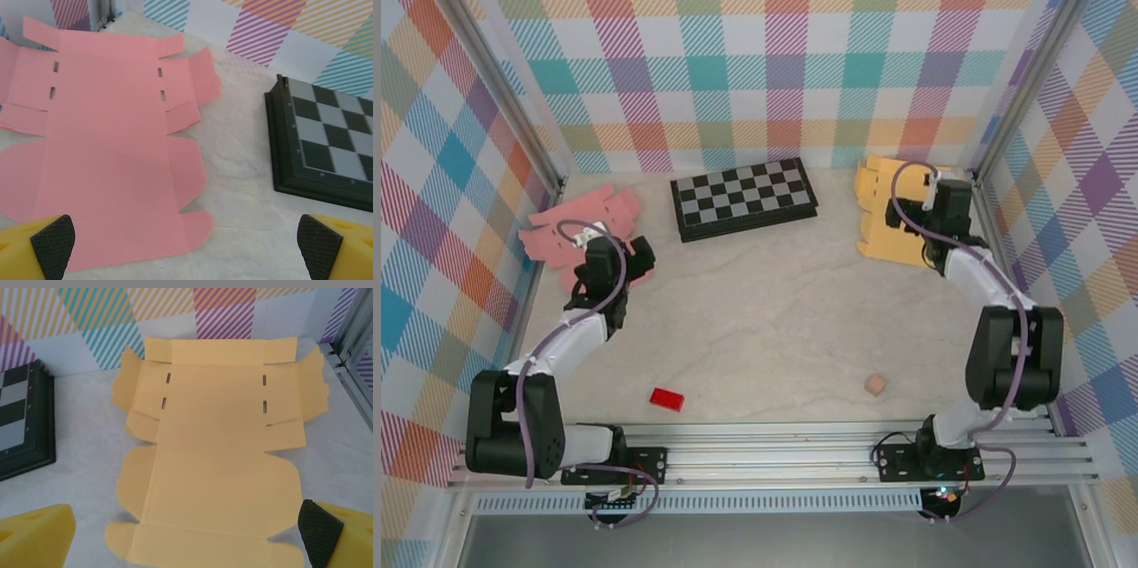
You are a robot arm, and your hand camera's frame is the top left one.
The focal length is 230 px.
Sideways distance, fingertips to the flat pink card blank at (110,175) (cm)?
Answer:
8.0 to the left
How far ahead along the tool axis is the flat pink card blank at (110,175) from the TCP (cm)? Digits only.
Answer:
14.1
